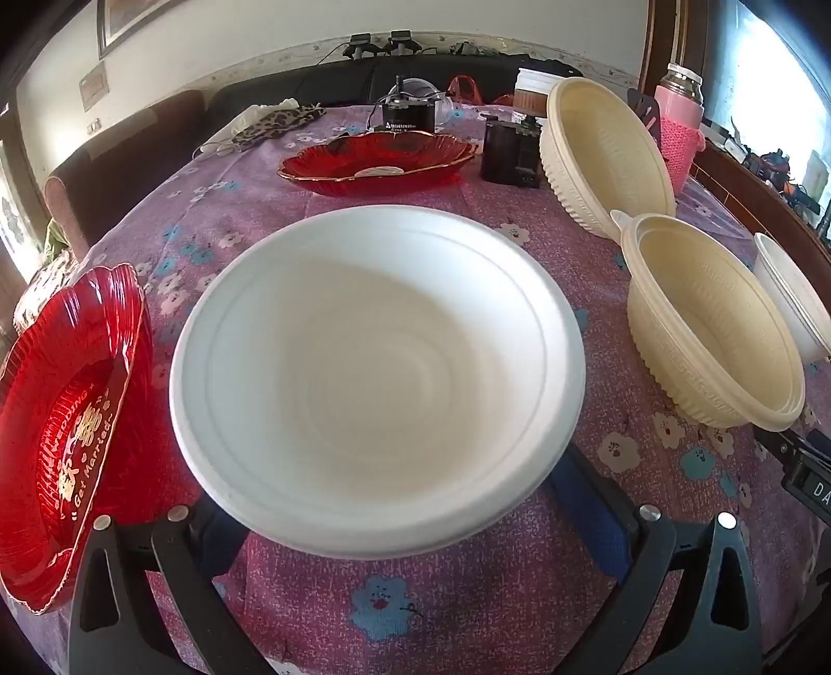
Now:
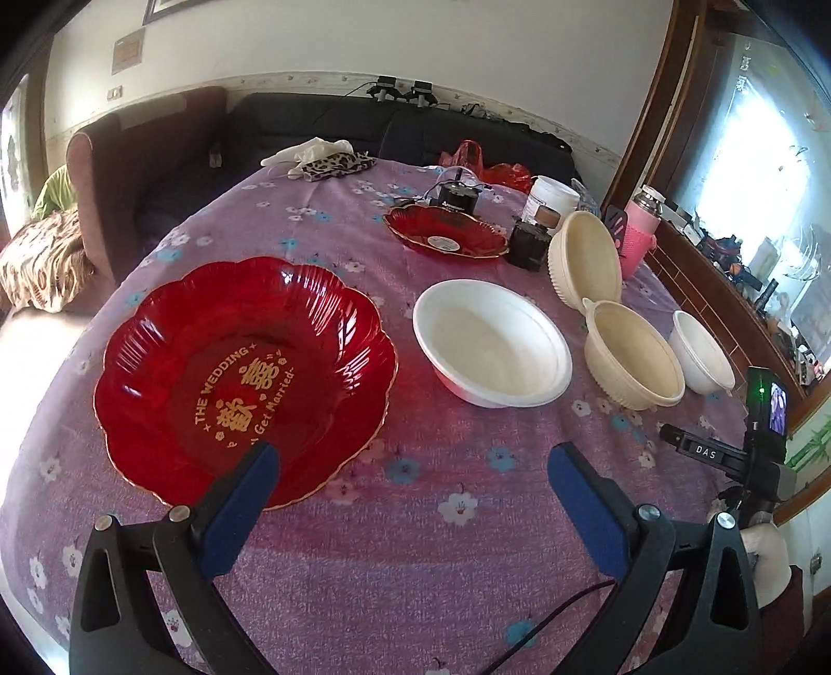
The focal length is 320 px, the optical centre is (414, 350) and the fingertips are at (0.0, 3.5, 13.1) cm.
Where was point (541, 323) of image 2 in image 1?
[507, 266]
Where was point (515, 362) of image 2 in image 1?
[468, 361]
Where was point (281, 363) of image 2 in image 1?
[105, 408]
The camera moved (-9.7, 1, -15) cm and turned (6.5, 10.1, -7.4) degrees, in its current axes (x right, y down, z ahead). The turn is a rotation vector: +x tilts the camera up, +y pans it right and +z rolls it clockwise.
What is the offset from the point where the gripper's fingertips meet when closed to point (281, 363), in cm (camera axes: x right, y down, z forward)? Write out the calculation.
Match in image 1: (105, 408)
Lens distortion: too large to triangulate
Depth by eye ~ 22.8 cm
Right of the camera ~ -10.1 cm
Down from the camera ~ 1.0 cm
Offset = (right, down, depth) - fingertips = (-10.1, 1.0, 22.8) - (0.0, 3.5, 13.1) = (-10.1, -2.5, 9.7) cm
Is that point where the fingertips would close? no
